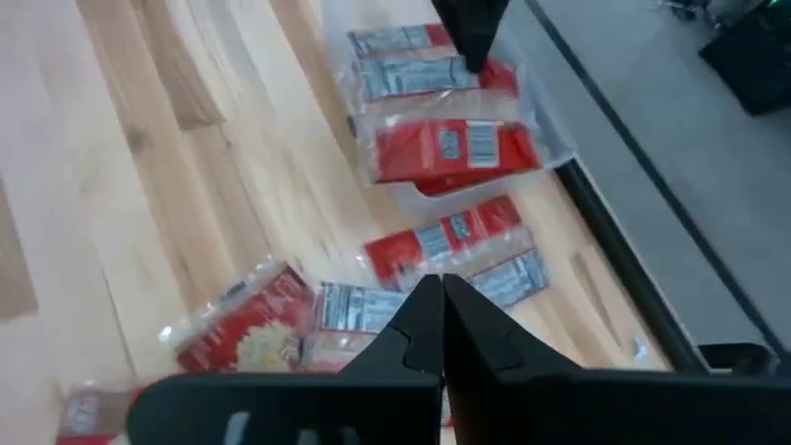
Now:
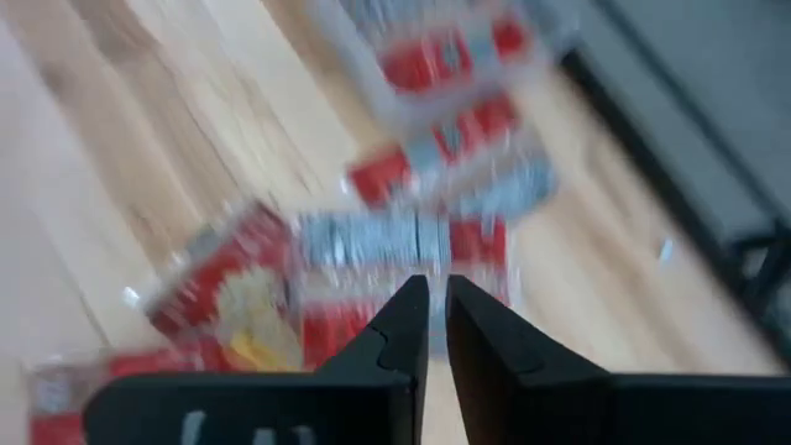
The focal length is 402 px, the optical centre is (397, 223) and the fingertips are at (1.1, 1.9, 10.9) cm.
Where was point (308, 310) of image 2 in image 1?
[317, 367]
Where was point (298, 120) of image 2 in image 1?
[331, 199]
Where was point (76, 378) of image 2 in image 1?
[104, 402]
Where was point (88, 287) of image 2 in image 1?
[128, 320]
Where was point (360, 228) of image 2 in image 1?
[372, 297]
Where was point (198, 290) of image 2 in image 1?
[223, 335]
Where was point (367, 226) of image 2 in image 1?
[377, 299]
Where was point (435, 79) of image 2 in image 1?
[450, 181]
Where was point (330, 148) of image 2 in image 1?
[354, 227]
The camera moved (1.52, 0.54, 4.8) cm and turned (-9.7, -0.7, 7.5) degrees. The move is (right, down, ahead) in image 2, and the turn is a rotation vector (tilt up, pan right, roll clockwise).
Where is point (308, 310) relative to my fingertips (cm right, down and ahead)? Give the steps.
In image 1: (317, 367)
Lens distortion: small
With the camera's turn undone = (317, 367) rotated by (9.7, 0.7, -7.5) degrees = (340, 302)
Shift in x = 340 - 308 = 32 px
Pixels from centre = 340 - 397 = -57 px
Depth = (focal length * move right - pixels from centre * move ahead) / shift = (402 * 1.52 - (-57) * 4.8) / 32 = (611.04 - (-273.6)) / 32 = 884.64 / 32 = 27.6 cm
Right of the camera = (x - centre x) * depth / focal length = (308 - 397) * 27.6 / 402 = -6.1 cm
Down from the camera = (y - centre y) * depth / focal length = (310 - 223) * 27.6 / 402 = 6.0 cm
From the fingertips = (right, down, depth) - fingertips = (-6.1, 6.0, 27.6) - (1.1, 1.9, 10.9) = (-7.2, 4.1, 16.7) cm
Between the fingers? no
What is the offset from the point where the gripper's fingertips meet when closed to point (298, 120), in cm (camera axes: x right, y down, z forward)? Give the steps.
In image 1: (331, 199)
Lens distortion: small
With the camera's turn undone = (331, 199) rotated by (9.7, 0.7, -7.5) degrees = (327, 138)
Shift in x = 327 - 298 = 29 px
Pixels from centre = 327 - 397 = -70 px
Depth = (focal length * move right - pixels from centre * move ahead) / shift = (402 * 1.52 - (-70) * 4.8) / 29 = (611.04 - (-336)) / 29 = 947.04 / 29 = 32.7 cm
Right of the camera = (x - centre x) * depth / focal length = (298 - 397) * 32.7 / 402 = -8.1 cm
Down from the camera = (y - centre y) * depth / focal length = (120 - 223) * 32.7 / 402 = -8.4 cm
From the fingertips = (right, down, depth) - fingertips = (-8.1, -8.4, 32.7) - (1.1, 1.9, 10.9) = (-9.2, -10.3, 21.8) cm
Between the fingers? no
